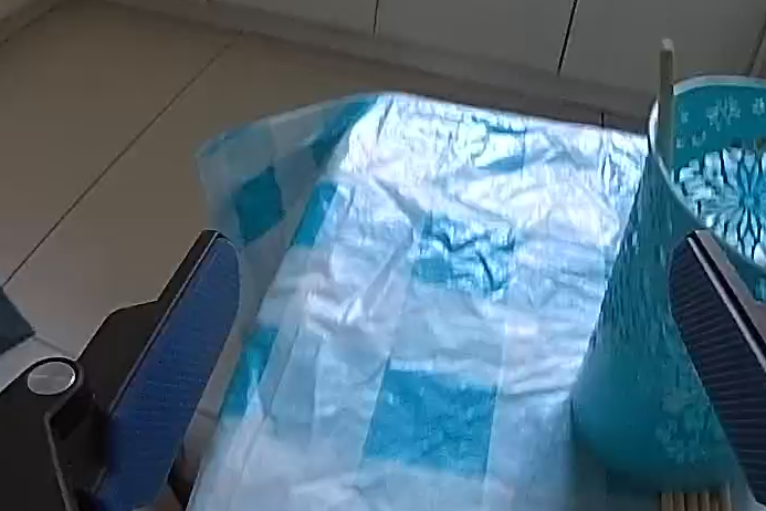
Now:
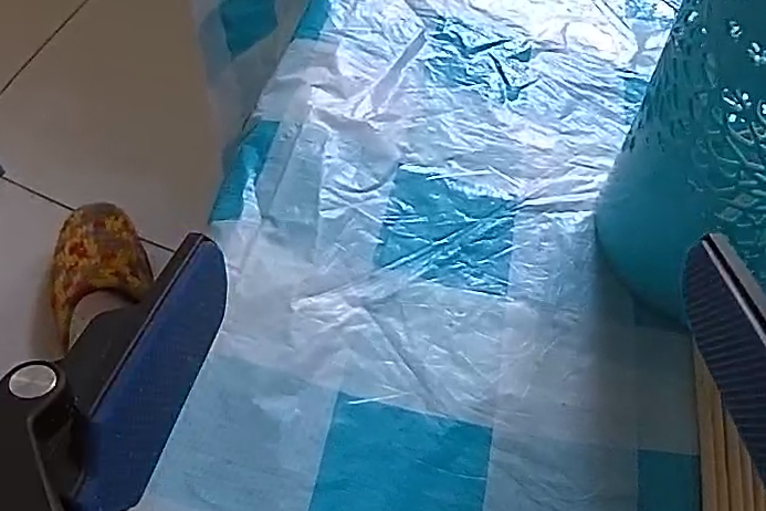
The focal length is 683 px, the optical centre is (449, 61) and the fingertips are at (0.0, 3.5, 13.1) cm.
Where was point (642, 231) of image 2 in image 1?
[607, 415]
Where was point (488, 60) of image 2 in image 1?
[473, 255]
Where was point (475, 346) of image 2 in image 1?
out of view
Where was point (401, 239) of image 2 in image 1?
[389, 430]
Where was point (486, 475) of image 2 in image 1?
out of view
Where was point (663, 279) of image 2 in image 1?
[630, 452]
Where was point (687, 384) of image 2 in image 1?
out of view
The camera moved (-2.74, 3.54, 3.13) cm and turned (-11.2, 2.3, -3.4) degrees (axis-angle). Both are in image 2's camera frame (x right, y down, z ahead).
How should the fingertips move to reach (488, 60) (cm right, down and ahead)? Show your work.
Same point in image 1: (473, 255)
Lens distortion: too large to triangulate
Depth by eye ≈ 36.2 cm
Right of the camera = (x − centre x) × depth / focal length = (488 − 449) × 36.2 / 683 = 2.1 cm
Down from the camera = (y − centre y) × depth / focal length = (60 − 61) × 36.2 / 683 = -0.1 cm
Offset = (right, down, depth) − fingertips = (2.1, -0.1, 36.2) − (0.0, 3.5, 13.1) = (2.1, -3.6, 23.1) cm
Would closing now pinch that exact spot? no
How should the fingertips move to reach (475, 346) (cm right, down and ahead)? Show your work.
Same point in image 1: out of view, so can't triangulate
Depth by eye ≈ 23.6 cm
Right of the camera ≈ 1.0 cm
Down from the camera ≈ 10.5 cm
Offset = (right, down, depth) − fingertips = (1.0, 10.5, 23.6) − (0.0, 3.5, 13.1) = (1.0, 7.0, 10.5) cm
Would closing now pinch that exact spot? no
